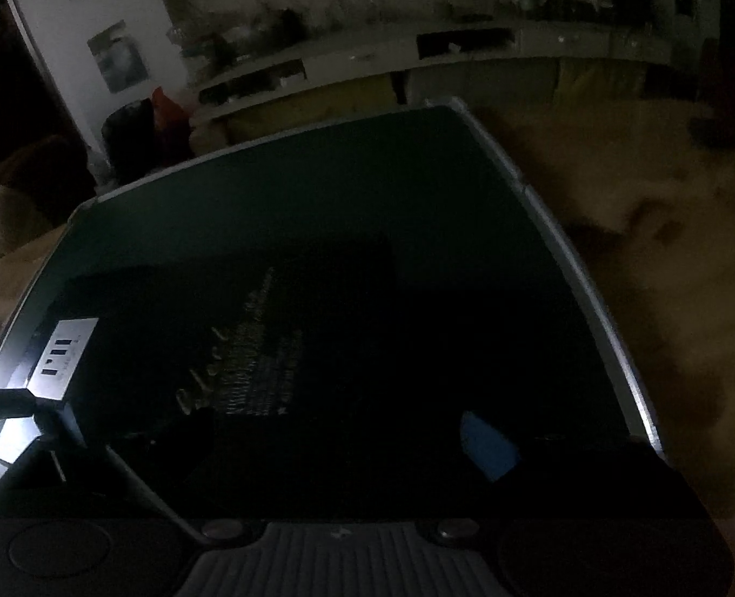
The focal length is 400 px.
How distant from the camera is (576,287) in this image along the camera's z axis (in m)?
0.224

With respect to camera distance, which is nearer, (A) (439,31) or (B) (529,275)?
(B) (529,275)

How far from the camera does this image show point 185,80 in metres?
1.480

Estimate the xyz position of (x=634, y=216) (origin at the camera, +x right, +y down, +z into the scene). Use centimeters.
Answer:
(22.2, -6.9, 27.7)

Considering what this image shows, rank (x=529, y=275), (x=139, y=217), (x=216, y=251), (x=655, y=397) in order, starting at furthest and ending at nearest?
1. (x=139, y=217)
2. (x=216, y=251)
3. (x=529, y=275)
4. (x=655, y=397)

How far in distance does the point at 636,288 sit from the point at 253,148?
42.7 centimetres

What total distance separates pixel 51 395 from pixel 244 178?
291 mm

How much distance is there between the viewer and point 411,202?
0.313m

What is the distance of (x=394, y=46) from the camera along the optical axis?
135.7cm

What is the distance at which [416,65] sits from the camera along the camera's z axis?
4.632 feet

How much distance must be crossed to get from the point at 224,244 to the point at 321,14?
1.590m

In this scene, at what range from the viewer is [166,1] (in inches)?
50.06

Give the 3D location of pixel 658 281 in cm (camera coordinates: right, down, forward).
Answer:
(20.6, -1.4, 23.1)

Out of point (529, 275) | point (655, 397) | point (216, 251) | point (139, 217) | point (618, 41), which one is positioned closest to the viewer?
point (655, 397)

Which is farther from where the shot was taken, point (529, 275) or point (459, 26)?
point (459, 26)

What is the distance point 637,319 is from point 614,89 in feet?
5.998

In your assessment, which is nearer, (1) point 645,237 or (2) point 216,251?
(1) point 645,237

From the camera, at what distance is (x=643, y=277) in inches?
9.27

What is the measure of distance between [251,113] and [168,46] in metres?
0.555

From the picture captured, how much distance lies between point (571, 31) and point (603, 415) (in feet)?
5.847

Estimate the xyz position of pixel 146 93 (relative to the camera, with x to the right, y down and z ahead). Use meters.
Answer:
(-1.024, -0.987, 1.523)

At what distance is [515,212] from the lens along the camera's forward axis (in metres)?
0.284

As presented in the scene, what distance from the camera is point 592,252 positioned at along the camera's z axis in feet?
0.853
